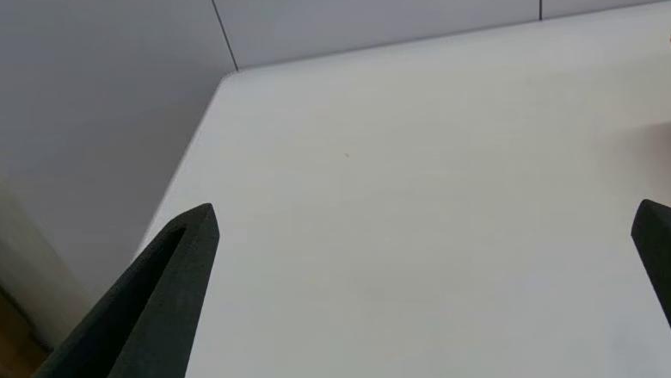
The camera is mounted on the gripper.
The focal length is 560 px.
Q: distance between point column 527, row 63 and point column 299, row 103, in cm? ~25.6 centimetres
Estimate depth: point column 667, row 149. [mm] ~440 millimetres
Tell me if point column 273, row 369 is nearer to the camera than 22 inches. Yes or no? yes
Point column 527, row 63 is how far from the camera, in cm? ~60.7 centimetres
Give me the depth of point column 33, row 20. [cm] ~74.3 centimetres
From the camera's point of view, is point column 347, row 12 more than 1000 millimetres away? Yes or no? no
